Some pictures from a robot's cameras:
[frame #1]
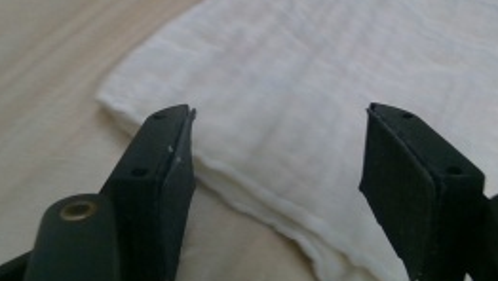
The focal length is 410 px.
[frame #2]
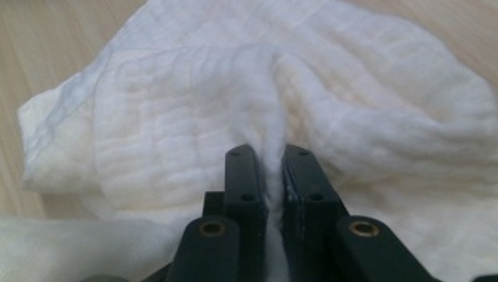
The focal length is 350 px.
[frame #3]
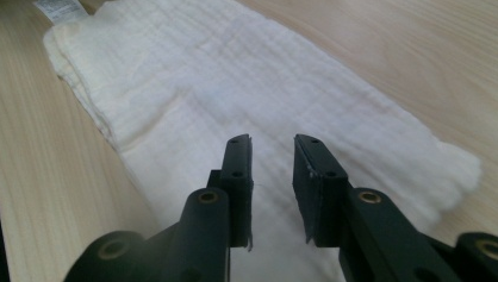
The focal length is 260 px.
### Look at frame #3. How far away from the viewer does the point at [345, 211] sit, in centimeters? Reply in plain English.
The camera is 7.0cm from the point at [345, 211].

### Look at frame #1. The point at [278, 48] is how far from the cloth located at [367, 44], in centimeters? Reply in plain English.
Roughly 4.6cm.

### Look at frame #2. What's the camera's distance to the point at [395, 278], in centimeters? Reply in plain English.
Close to 5.5cm.

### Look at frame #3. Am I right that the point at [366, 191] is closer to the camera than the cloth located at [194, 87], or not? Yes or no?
Yes

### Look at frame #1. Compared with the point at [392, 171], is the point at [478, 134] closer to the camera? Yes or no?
No

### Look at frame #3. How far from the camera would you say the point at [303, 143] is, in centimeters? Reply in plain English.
That's 9.3cm.

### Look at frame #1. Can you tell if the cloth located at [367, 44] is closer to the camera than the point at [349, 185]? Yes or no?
No

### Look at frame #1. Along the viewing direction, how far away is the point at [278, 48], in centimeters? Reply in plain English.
Roughly 15.0cm.

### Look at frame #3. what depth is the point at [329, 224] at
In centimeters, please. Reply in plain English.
It's 7.4cm away.

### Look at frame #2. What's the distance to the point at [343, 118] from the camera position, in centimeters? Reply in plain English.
That's 9.9cm.

